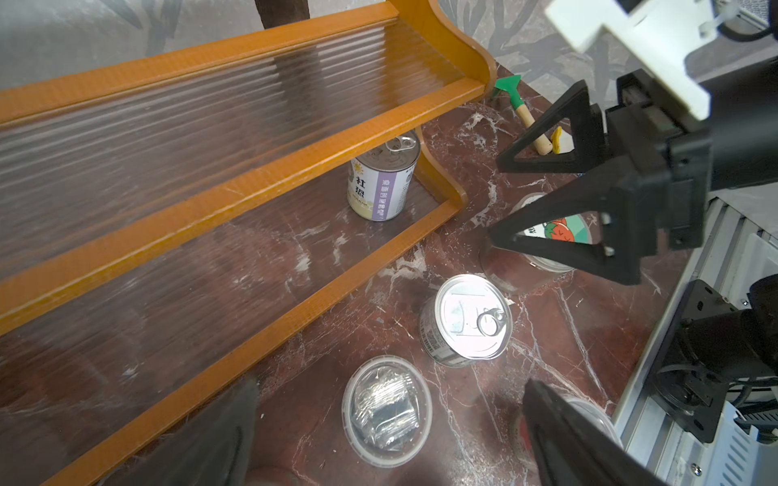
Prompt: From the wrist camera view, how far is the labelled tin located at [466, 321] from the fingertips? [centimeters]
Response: Around 17.4cm

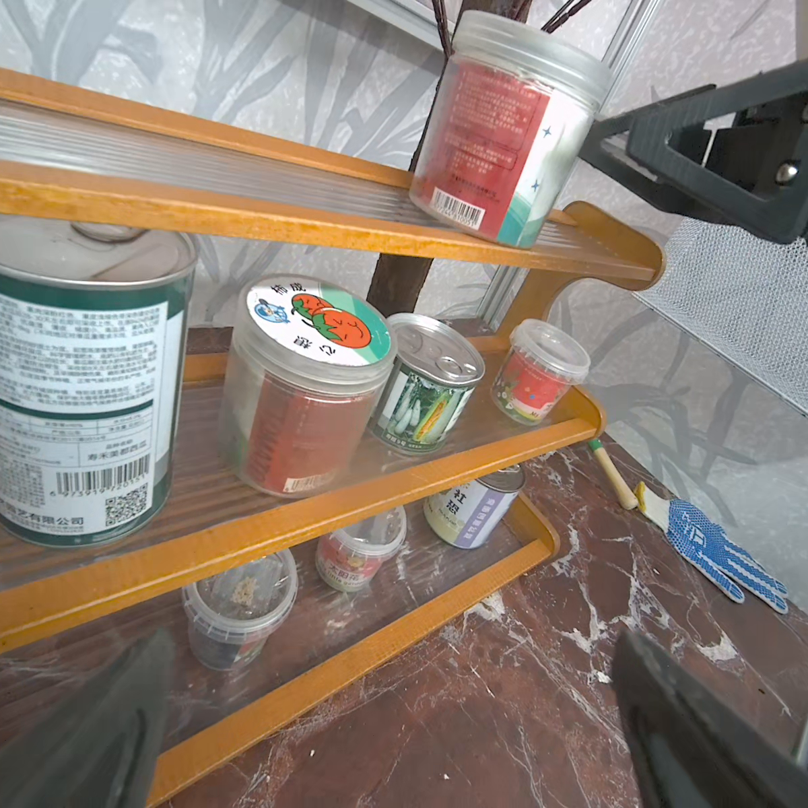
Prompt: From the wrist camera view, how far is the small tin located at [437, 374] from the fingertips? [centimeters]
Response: Around 20.4cm

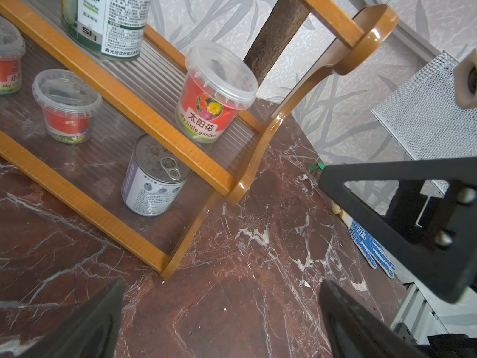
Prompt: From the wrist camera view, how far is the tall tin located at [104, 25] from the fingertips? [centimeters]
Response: Around 22.3cm

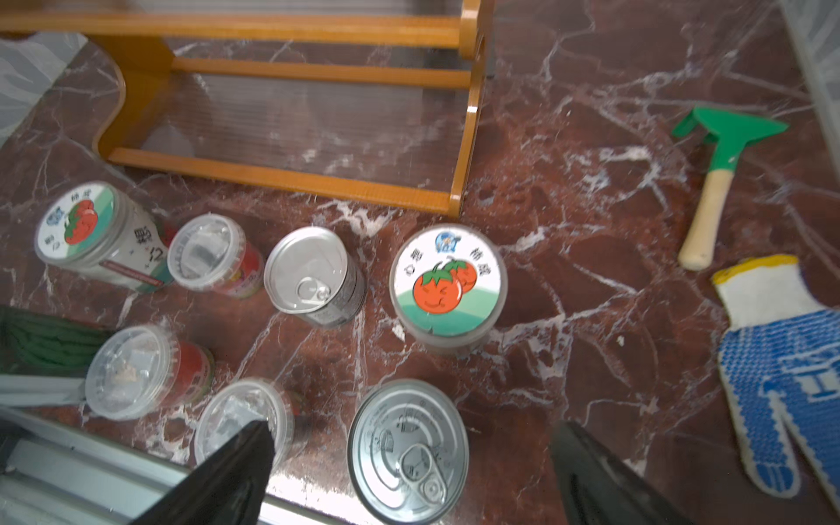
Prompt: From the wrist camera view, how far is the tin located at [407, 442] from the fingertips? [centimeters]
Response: Around 10.3cm

